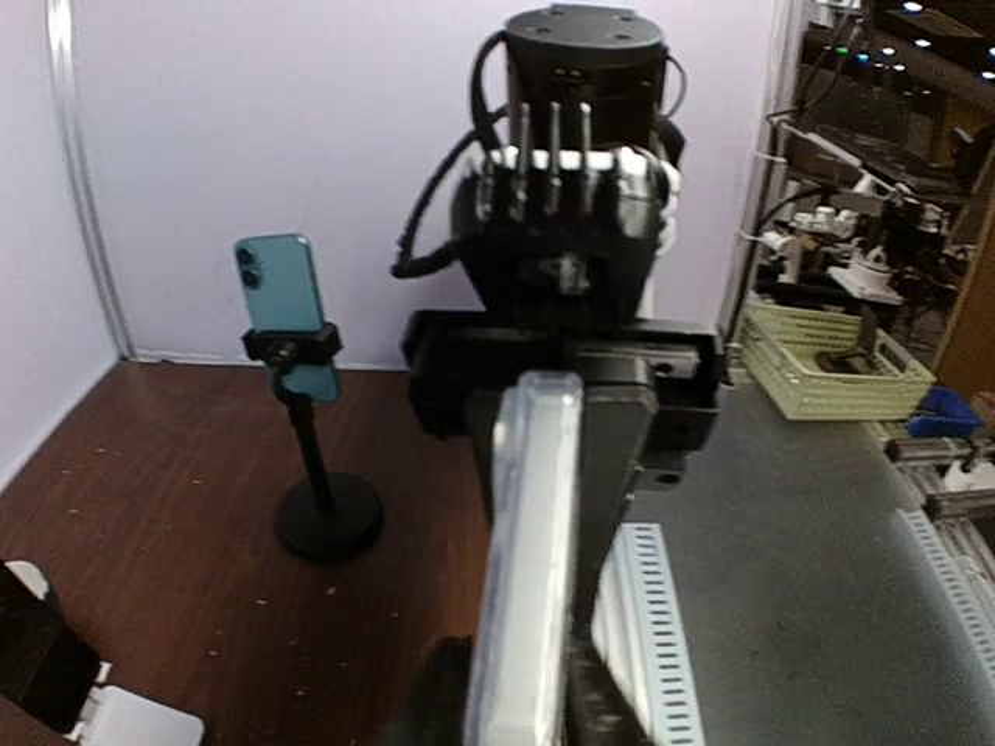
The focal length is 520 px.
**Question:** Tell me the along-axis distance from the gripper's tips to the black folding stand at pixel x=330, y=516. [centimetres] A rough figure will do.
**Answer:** 32

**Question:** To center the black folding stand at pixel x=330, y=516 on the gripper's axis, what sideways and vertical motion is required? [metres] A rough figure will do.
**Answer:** left: 0.18, down: 0.23

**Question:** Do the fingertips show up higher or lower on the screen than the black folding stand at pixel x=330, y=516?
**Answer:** lower

